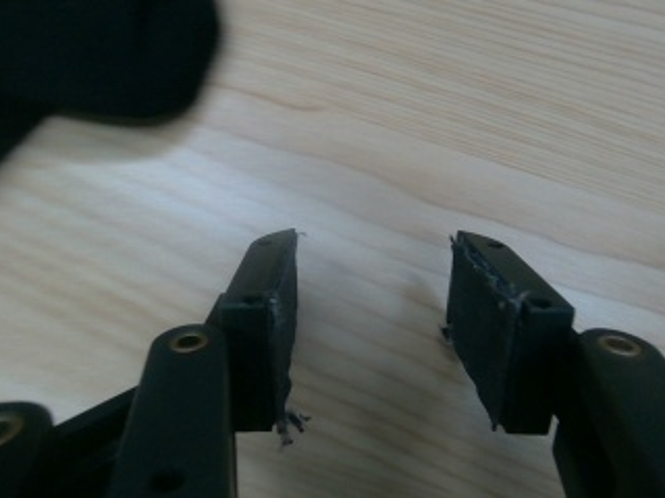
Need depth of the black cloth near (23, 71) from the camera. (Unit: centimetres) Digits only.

13.0

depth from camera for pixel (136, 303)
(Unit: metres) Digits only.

0.112

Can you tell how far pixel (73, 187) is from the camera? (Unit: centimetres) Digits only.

12.4

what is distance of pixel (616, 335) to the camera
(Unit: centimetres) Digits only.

6.9

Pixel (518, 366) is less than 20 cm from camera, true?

yes

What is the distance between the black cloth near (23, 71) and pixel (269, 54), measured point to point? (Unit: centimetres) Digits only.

7.2

